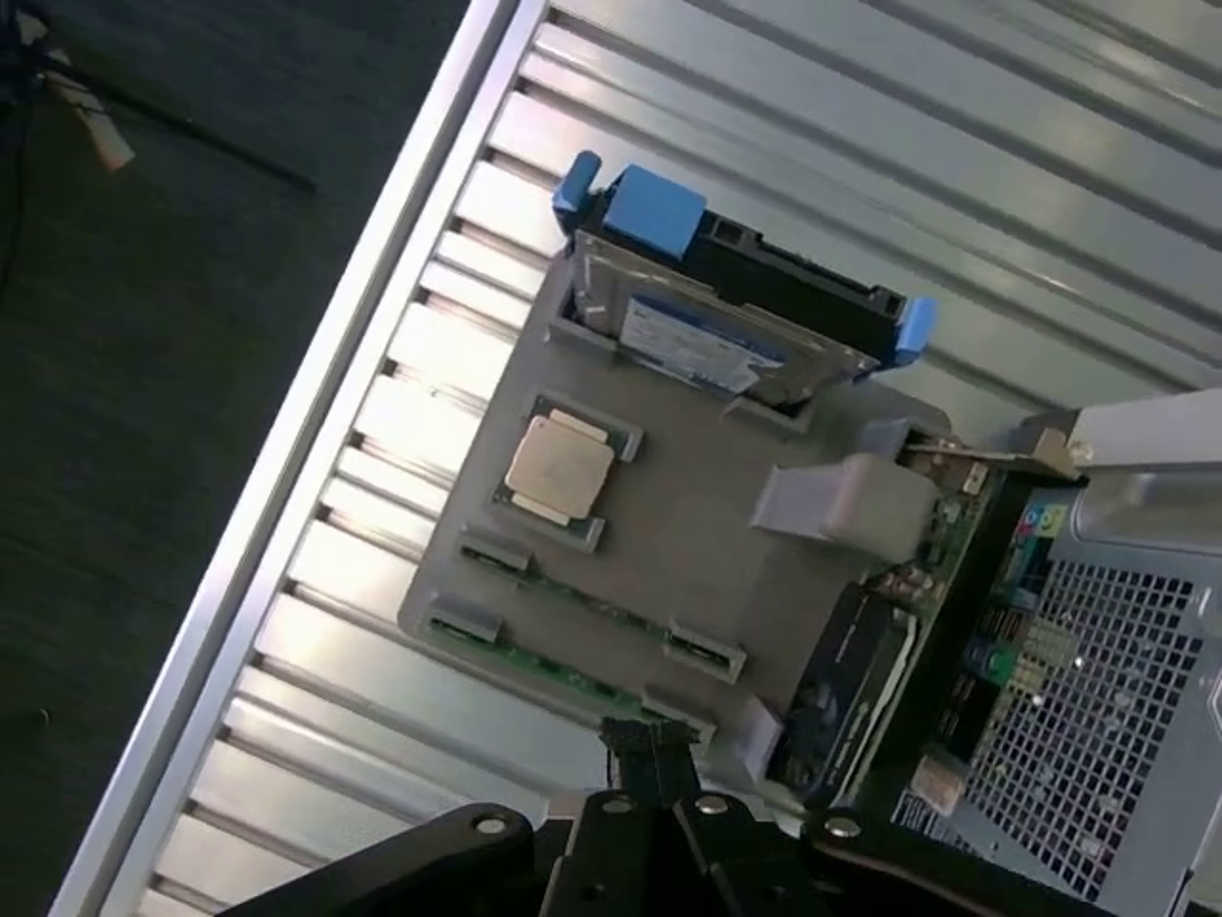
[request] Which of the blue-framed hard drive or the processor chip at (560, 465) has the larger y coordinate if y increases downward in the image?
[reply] The processor chip.
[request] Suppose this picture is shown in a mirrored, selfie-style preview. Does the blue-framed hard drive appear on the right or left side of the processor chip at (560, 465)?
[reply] Left.
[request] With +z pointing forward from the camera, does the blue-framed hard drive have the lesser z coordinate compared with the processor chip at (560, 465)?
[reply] Yes.
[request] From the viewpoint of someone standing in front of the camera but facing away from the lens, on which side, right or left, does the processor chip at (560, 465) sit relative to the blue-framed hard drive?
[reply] Left.
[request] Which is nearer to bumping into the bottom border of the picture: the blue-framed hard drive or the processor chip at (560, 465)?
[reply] The processor chip.
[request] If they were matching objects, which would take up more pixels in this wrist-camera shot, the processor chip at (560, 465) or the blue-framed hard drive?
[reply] The blue-framed hard drive.
